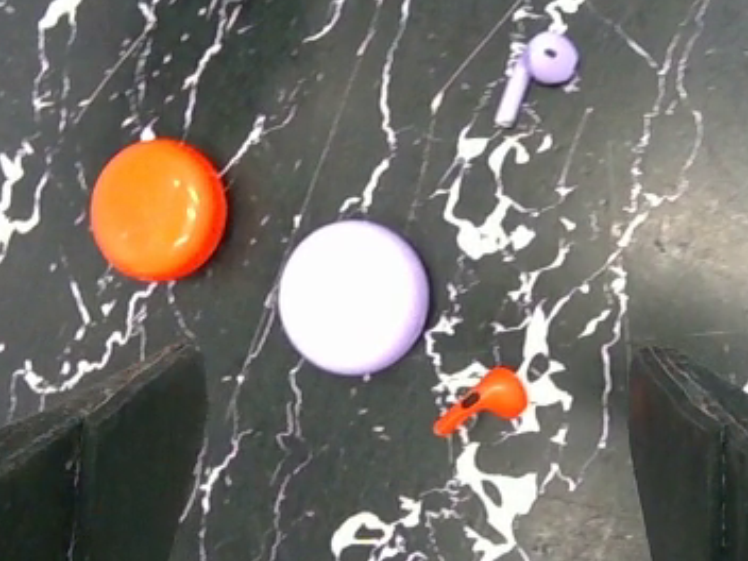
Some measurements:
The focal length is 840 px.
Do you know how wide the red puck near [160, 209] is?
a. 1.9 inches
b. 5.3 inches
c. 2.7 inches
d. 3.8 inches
a.
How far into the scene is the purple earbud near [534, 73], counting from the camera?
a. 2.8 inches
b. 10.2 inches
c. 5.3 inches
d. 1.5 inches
b.
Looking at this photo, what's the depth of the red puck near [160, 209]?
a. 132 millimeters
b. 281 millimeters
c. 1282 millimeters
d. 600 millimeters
b.
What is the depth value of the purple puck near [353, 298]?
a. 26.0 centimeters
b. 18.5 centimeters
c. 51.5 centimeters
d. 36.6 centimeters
a.
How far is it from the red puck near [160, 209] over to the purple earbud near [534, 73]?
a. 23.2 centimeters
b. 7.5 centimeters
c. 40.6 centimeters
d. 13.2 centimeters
d.
